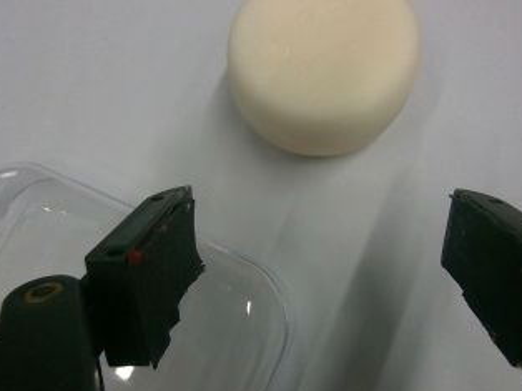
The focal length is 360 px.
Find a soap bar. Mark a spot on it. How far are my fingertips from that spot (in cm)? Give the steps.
Where the fingertips would meet: at (320, 220), depth ≈ 11.2 cm
Soap bar: at (325, 54), depth ≈ 11.2 cm
Forward = object depth − fingertip depth = 11.2 − 11.2 = 0.0 cm
Right of the fingertips ≈ 0.1 cm
Down from the fingertips ≈ -5.2 cm
Distance = √(forward² + right² + down²) = √(0.0² + 0.1² + (-5.2)²) = 5.2 cm
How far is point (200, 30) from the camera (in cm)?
16.1
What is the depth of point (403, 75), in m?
0.111
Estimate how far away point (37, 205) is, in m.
0.151
